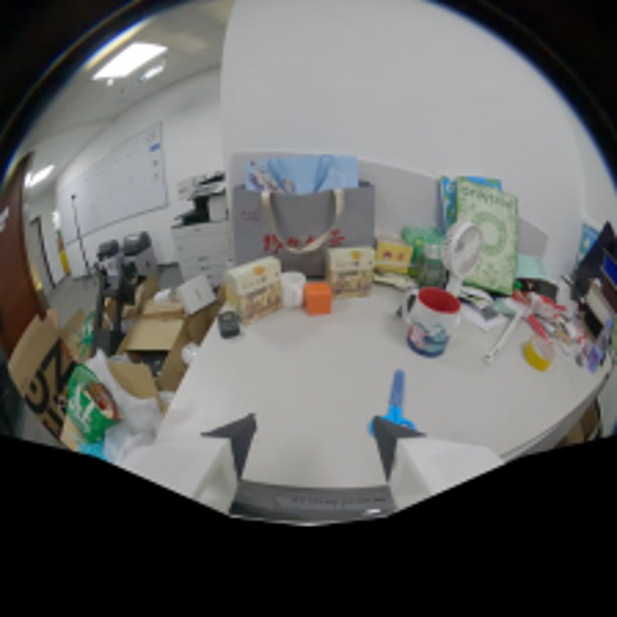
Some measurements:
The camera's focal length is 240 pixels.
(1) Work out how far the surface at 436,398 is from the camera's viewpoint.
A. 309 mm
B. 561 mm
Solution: A
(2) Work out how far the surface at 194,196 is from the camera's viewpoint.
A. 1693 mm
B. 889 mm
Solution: A
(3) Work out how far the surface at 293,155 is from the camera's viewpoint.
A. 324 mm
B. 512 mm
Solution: B
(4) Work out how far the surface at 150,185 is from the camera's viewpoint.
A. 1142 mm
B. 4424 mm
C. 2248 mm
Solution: C
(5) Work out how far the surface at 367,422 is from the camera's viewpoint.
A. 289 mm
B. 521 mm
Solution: A
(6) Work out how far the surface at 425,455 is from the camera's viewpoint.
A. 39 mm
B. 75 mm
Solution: B
